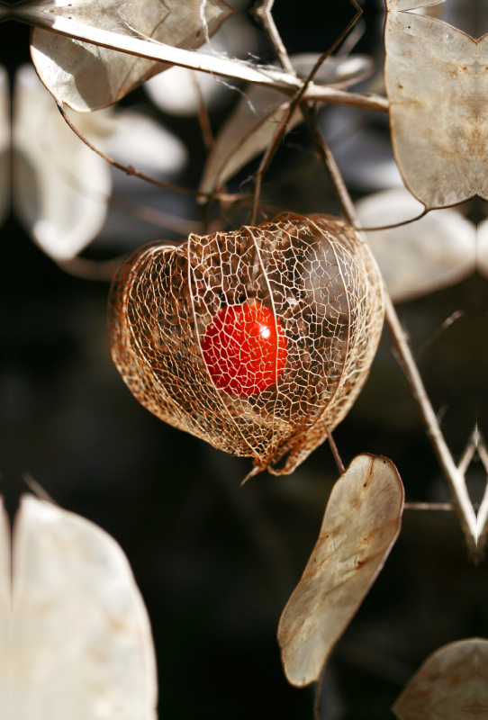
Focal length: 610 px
Operator: Estimate the distance between the camera and the orange-red fruit. Give it in cm. Return JSON.
Robot: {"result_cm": 8.9}
Operator: Estimate the distance between the camera and the translucent seed pod at (x=249, y=335). Give it in cm. Return JSON.
Robot: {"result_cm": 8.9}
Operator: Estimate the distance between the camera and pixel (x=58, y=57). Give it in cm. Return JSON.
Robot: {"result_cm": 8.5}
Operator: Estimate the distance between the camera and pixel (x=438, y=80). Give it in cm. Return JSON.
Robot: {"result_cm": 8.1}
Operator: Estimate the distance between the camera and pixel (x=120, y=600). Give it in cm. Return JSON.
Robot: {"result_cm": 13.2}
